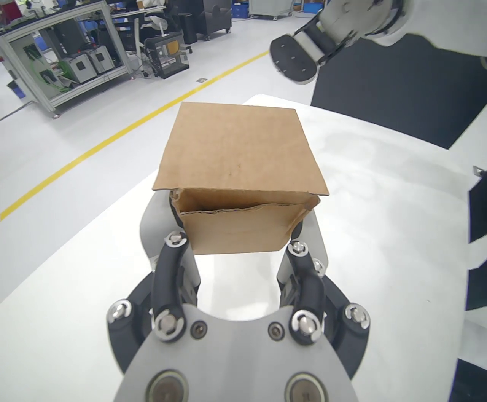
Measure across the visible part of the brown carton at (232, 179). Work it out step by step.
True size ≈ 8.7 cm
Endpoints: (157, 176), (325, 184)
Apparent size = sqrt((325 - 157)^2 + (184 - 176)^2) = 168 px
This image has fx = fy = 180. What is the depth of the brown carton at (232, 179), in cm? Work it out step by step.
Distance from the camera = focal length * true size / apparent size = 180 * 8.7 / 168 = 9.3 cm
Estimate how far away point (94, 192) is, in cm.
128.2
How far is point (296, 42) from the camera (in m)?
0.190
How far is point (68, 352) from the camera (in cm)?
22.9
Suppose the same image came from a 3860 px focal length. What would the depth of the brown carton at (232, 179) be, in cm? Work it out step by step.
Distance from the camera = focal length * true size / apparent size = 3860 * 8.7 / 168 = 199.9 cm
